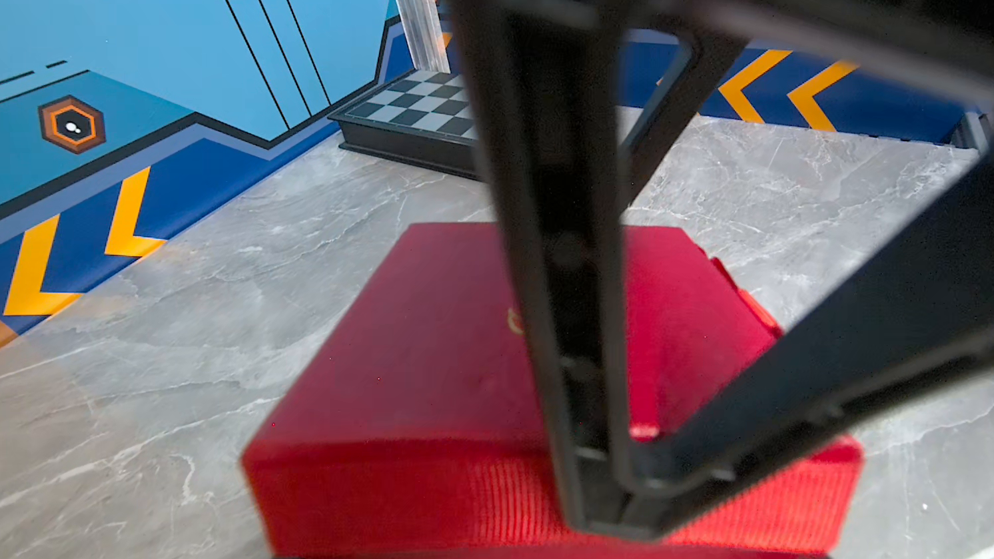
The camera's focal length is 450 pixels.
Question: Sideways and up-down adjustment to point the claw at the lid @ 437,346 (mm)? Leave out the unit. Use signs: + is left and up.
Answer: [20, 41]

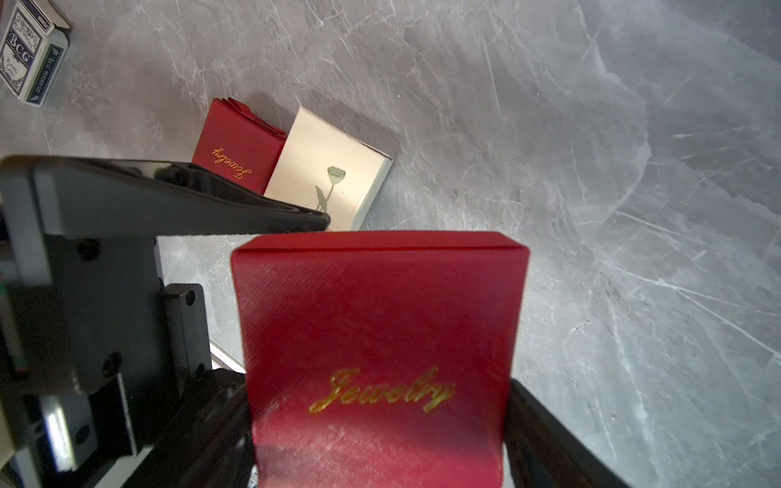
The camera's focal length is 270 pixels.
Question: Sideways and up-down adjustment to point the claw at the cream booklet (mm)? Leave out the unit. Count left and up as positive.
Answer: [42, 33]

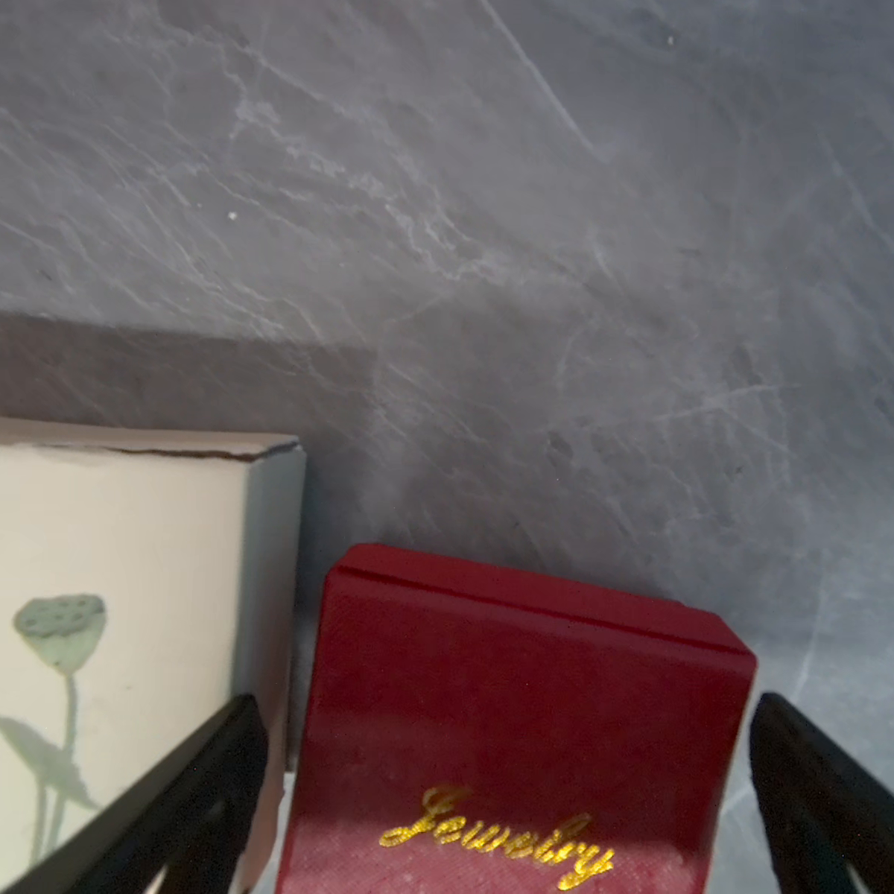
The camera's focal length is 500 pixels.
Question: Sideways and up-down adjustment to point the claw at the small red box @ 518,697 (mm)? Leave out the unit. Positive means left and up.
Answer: [-2, 6]

